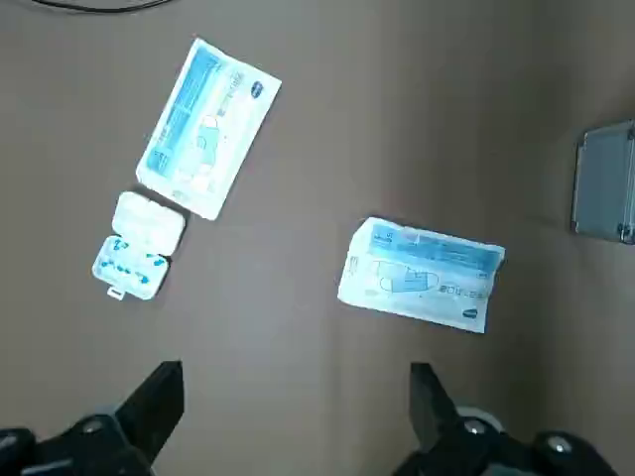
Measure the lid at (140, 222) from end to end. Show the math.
Real span ≈ 11.4 cm
Endpoints: (115, 211), (179, 240)
Span in pixels = √((179 - 115)² + (240 - 211)²) = 70 px
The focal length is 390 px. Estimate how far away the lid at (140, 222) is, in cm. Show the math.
Depth = focal length × real span / span in pixels = 390 × 11.4 / 70 = 63.5 cm
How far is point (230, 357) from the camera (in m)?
0.657
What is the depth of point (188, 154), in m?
0.606
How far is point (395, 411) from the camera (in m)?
0.659
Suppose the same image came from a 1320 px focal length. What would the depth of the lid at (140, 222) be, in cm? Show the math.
Depth = focal length × real span / span in pixels = 1320 × 11.4 / 70 = 215.0 cm
